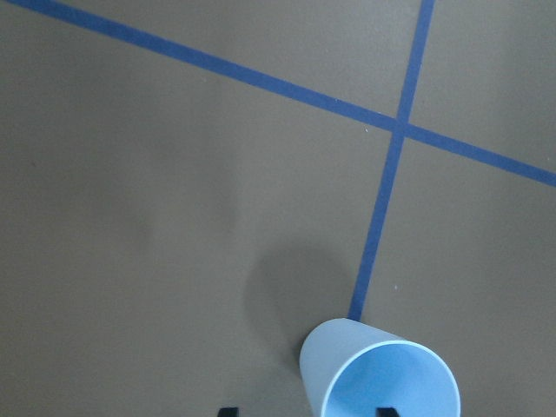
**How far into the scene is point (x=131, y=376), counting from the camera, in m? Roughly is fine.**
0.25 m.

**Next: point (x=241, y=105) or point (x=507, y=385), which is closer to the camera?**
Point (x=241, y=105).

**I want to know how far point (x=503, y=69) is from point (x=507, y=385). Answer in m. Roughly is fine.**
0.24 m.

